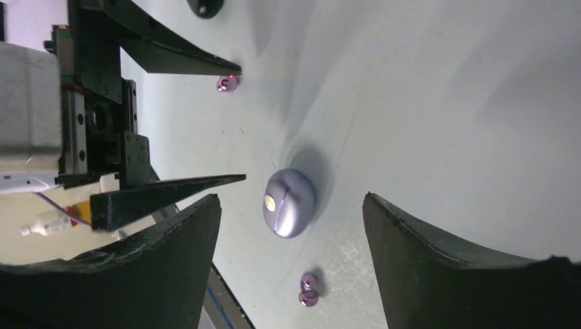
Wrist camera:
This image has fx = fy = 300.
[request] Of the point at (x=308, y=288) and the point at (x=214, y=285), is the latter farther from the camera? (Y/N)
[reply] Y
[request] How far is the point at (x=388, y=275) to the point at (x=308, y=288) in cm?
[reply] Straight-line distance, the point at (x=388, y=275) to the point at (x=308, y=288): 18.7 centimeters.
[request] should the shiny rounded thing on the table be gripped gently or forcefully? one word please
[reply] gently
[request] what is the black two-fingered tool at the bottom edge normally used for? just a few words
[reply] gripping and picking up things
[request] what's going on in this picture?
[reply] a black robot gripper is over a pale tabletop with a shiny purple rounded object and a few small pinkish-purple pieces on it, next to another dark gripper-like mechanism on the left.
[request] 200 centimeters — is the point at (x=18, y=257) closer than that to the camera? (Y/N)
[reply] Y
